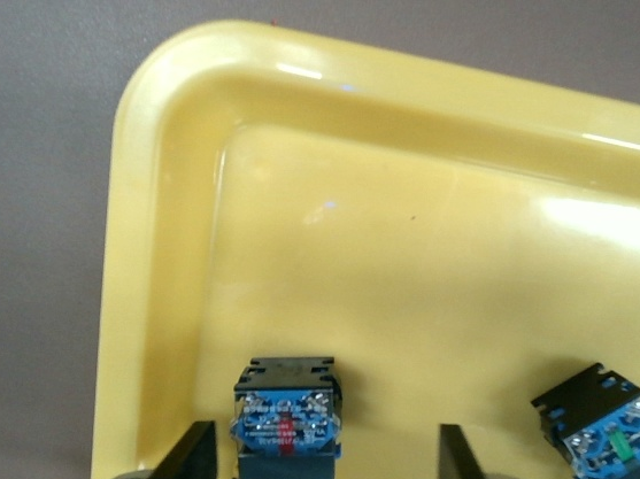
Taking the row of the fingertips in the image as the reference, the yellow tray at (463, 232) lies above it.
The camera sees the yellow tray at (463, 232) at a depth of 17 cm.
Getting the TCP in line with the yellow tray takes 5 cm right and 8 cm up.
